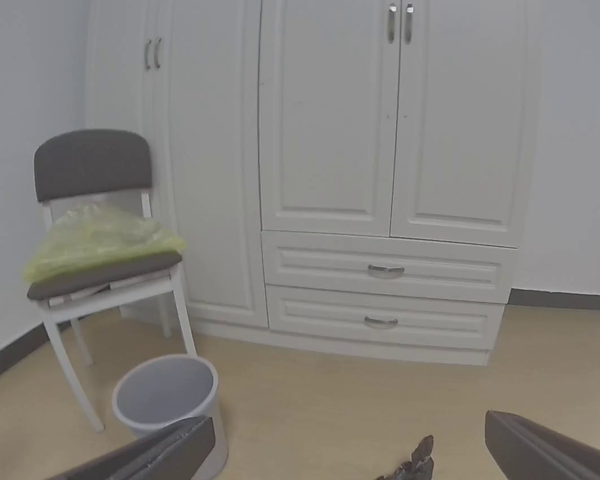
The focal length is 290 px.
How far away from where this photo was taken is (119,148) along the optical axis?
0.906 m

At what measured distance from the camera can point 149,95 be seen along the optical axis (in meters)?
0.939

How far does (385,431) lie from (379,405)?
97 mm

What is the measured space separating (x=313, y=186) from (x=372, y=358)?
2.023ft

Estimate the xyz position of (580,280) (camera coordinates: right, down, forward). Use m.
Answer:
(1.450, 0.174, 1.102)

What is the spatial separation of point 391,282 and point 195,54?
95.5cm

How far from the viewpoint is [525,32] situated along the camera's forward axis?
567mm

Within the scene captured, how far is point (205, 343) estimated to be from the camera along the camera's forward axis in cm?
108.8

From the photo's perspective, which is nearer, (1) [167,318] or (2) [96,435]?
(2) [96,435]

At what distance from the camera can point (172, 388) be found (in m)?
0.646

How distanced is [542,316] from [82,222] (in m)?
1.880

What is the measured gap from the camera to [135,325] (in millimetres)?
1219

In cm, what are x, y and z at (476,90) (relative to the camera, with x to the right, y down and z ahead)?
(45.2, -41.1, 65.8)

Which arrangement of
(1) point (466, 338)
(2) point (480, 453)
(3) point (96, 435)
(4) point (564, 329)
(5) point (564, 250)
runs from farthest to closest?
(5) point (564, 250), (4) point (564, 329), (1) point (466, 338), (3) point (96, 435), (2) point (480, 453)

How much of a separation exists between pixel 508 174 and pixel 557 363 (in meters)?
0.767

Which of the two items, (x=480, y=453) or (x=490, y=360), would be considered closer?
(x=480, y=453)

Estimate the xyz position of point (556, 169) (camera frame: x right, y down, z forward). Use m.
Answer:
(1.163, -0.364, 1.043)

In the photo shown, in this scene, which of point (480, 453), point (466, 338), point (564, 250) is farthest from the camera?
point (564, 250)

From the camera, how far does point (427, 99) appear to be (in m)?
0.706

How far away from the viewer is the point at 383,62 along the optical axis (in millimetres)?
714

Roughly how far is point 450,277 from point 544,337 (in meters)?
0.690

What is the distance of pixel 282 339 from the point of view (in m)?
1.043

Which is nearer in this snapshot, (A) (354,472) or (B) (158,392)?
(A) (354,472)
